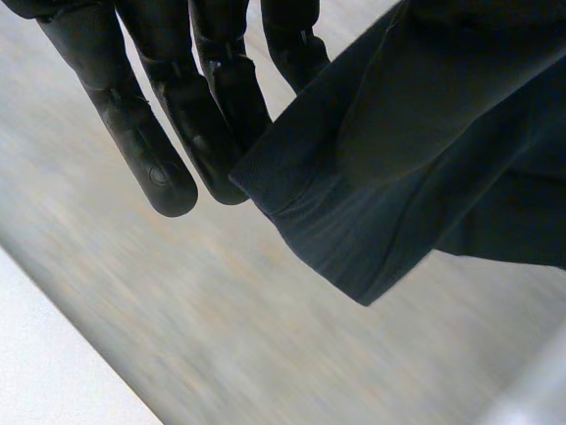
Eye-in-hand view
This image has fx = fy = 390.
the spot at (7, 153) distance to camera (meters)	0.67
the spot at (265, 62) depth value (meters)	0.66
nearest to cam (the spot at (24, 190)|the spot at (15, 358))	spot at (15, 358)
